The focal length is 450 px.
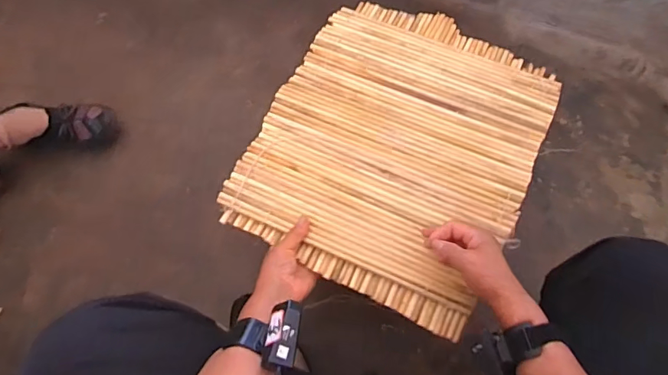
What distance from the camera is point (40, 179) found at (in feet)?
3.248

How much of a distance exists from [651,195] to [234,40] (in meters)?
1.018

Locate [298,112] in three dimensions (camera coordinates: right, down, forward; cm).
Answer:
(-5.3, -12.1, 72.8)

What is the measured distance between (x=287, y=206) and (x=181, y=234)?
14.96 inches

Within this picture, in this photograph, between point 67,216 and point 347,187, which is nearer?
point 347,187

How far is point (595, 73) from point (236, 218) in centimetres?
91.5

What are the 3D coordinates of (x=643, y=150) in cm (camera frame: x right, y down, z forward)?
(72.2, -8.6, 96.7)

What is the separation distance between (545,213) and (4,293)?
105.2 cm

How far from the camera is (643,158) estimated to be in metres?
0.962

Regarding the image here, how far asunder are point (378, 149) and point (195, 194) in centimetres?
45.4

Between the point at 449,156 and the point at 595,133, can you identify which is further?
the point at 595,133

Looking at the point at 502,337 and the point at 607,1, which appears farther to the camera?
the point at 607,1

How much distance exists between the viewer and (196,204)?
0.968 meters

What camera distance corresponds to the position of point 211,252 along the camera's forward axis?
0.953 metres

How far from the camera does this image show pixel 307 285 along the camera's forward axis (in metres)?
0.627

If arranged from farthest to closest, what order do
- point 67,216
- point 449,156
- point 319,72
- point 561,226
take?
point 67,216, point 561,226, point 319,72, point 449,156

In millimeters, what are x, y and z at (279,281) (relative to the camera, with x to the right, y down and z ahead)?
(-63, 115, 585)

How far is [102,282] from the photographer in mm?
944

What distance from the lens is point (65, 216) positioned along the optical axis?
981mm

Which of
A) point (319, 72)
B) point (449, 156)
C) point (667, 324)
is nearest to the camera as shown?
point (667, 324)

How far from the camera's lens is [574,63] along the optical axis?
3.374ft

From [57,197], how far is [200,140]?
0.954 ft

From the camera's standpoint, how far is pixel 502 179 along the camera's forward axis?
655 mm
